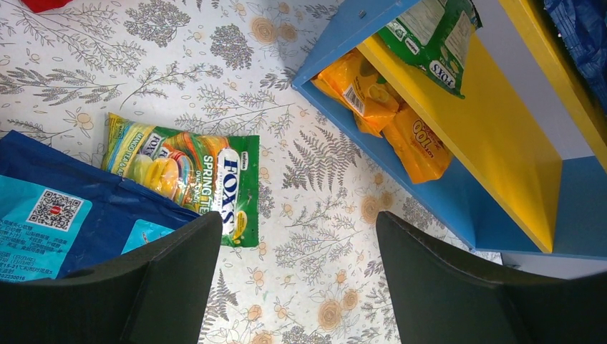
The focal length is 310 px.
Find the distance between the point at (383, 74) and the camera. 14.0 inches
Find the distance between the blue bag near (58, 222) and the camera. 9.8 inches
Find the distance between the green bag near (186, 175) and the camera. 12.7 inches
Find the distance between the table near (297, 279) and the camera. 16.2 inches
